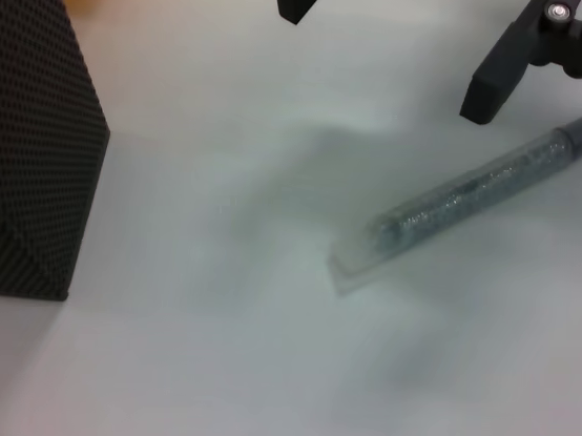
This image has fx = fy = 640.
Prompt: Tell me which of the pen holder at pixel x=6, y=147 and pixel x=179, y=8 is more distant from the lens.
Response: Pixel x=179, y=8.

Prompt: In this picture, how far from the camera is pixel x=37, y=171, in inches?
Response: 7.4 in.

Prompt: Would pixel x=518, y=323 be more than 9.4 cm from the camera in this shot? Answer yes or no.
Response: Yes.

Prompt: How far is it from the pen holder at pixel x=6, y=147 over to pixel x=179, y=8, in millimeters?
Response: 142 mm.

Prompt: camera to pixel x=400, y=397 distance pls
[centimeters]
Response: 21.4 cm.

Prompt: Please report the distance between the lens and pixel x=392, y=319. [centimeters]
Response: 22.6 cm.

